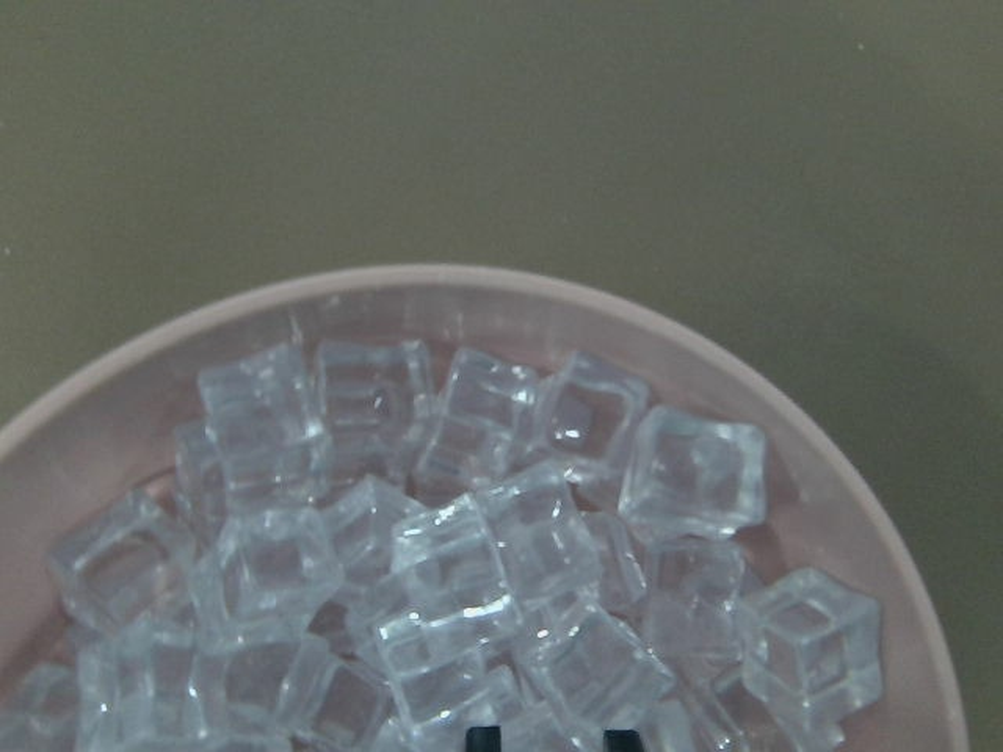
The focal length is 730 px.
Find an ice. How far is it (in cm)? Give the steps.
Pixel: (119, 567)
Endpoints: (65, 605), (186, 527)
Apparent size = sqrt((186 - 65)^2 + (605 - 527)^2) = 144 px
Real size ≈ 2.9 cm
Distance = focal length * real size / apparent size = 730 * 2.9 / 144 = 14.7 cm
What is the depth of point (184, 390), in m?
0.153
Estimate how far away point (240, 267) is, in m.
0.214
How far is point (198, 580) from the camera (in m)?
0.158
